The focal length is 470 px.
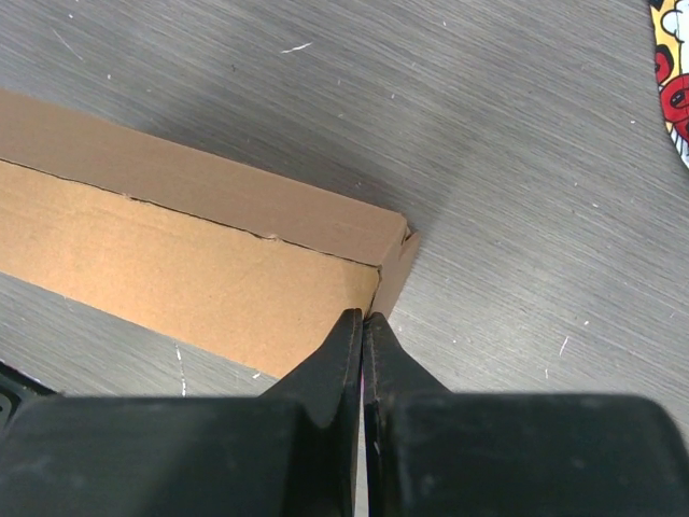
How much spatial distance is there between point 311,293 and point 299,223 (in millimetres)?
29

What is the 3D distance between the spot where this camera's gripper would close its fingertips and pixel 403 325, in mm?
239

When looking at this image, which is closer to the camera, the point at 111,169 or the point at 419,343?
the point at 111,169

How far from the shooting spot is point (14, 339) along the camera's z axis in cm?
45.0

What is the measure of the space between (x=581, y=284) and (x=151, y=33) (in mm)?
394

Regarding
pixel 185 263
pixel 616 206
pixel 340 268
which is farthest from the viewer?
pixel 616 206

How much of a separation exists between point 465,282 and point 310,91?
193 millimetres

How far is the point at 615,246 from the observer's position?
1.120 ft

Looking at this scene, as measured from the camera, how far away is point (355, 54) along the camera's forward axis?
1.163 feet

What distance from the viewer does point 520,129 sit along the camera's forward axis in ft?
1.120

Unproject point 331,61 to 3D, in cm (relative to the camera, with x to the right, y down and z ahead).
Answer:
(-1.0, -15.0, 35.8)

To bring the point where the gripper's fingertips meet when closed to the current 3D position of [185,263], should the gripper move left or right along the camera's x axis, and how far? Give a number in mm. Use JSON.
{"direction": "left", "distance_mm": 71}

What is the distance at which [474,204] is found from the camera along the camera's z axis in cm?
35.6

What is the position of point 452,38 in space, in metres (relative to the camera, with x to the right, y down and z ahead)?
(0.080, -0.163, 0.340)

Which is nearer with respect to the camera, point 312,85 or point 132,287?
point 132,287

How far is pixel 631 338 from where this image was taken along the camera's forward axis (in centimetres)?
34.9

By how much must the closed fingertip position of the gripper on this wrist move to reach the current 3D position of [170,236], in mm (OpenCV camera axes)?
(-77, -29, 47)

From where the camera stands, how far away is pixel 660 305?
342 millimetres

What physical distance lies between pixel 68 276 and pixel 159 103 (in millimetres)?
224

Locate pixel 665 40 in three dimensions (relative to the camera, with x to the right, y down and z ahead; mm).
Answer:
(225, -152, 312)

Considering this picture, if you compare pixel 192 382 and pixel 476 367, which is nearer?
pixel 476 367

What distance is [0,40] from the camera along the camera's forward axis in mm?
405

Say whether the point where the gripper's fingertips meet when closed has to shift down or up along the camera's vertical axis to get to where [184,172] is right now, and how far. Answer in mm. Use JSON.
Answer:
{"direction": "up", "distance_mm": 57}

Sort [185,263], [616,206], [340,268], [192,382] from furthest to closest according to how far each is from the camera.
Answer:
1. [192,382]
2. [616,206]
3. [185,263]
4. [340,268]

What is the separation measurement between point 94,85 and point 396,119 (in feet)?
0.830

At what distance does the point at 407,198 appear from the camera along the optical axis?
0.364 meters

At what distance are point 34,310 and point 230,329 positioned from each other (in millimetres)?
339
